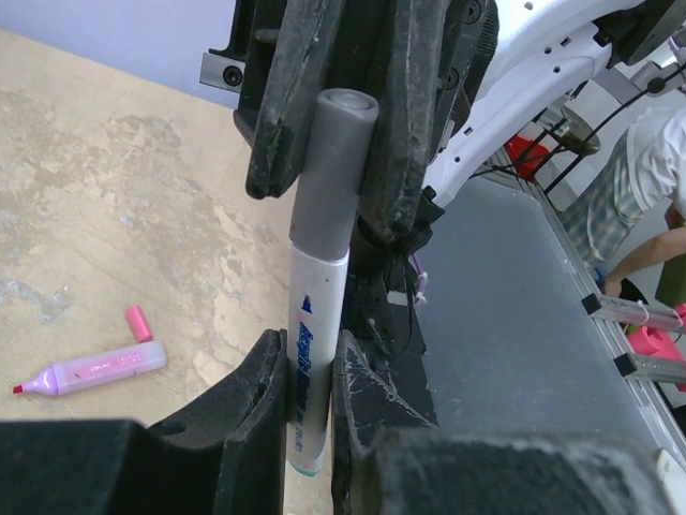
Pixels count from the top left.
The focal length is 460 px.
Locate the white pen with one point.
313,353

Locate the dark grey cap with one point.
331,171

